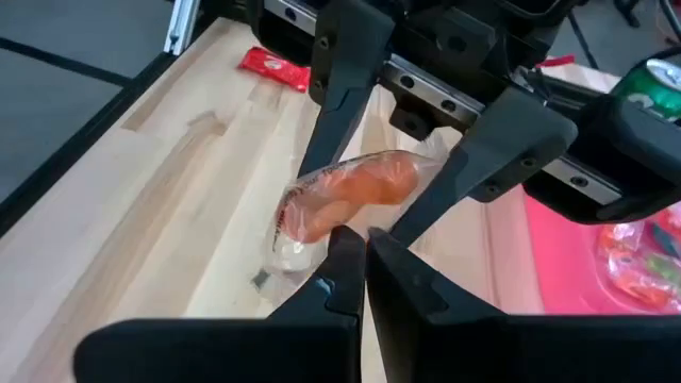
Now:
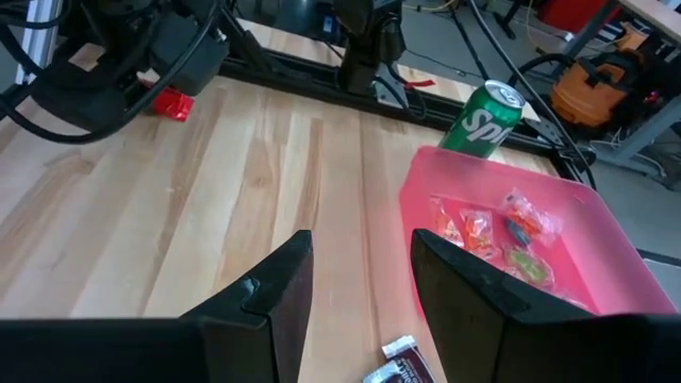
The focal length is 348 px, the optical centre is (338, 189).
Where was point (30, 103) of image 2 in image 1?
[174, 69]
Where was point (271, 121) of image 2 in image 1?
[386, 98]
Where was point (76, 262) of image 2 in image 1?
[212, 215]
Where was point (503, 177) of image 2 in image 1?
hidden
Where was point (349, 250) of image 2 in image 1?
[469, 237]
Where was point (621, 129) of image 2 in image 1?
out of view
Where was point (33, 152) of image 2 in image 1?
[180, 109]
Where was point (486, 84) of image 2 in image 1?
[648, 65]
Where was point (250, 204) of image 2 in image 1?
hidden
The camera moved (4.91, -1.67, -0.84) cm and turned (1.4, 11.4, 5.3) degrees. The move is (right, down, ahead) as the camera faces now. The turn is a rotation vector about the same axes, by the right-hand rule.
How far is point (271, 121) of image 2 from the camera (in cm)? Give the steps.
Same point in image 1: (386, 98)
Lens distortion: small
Without the rotation = (386, 98) rotated by (-1.4, -11.4, -5.3) degrees = (308, 107)
Shift in x = 308 - 271 = 37 px
Pixels from centre = 308 - 338 = -30 px
Depth = (focal length · move right - pixels from centre · move ahead) / shift = (348 · 4.91 - (-30) · (-0.84)) / 37 = (1708.68 - 25.2) / 37 = 1683.48 / 37 = 45.5 cm
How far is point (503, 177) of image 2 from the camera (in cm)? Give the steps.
Same point in image 1: hidden, so can't triangulate
Estimated depth ≈ 42.6 cm
